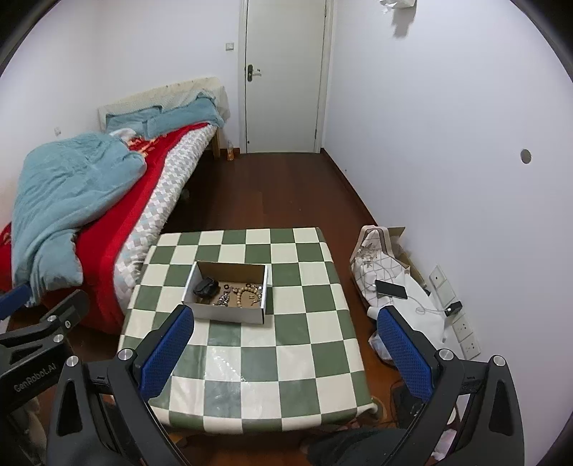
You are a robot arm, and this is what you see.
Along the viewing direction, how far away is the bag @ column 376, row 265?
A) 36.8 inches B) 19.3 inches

A

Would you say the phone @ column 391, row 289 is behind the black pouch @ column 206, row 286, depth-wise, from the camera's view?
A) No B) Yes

B

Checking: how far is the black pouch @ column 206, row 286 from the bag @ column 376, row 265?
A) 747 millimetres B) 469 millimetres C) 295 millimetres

A

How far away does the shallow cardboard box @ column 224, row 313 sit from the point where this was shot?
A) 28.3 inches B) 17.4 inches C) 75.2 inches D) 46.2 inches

B

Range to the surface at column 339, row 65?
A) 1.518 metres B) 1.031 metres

A

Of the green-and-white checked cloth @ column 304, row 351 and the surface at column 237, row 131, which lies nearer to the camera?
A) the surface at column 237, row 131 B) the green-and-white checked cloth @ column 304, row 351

B

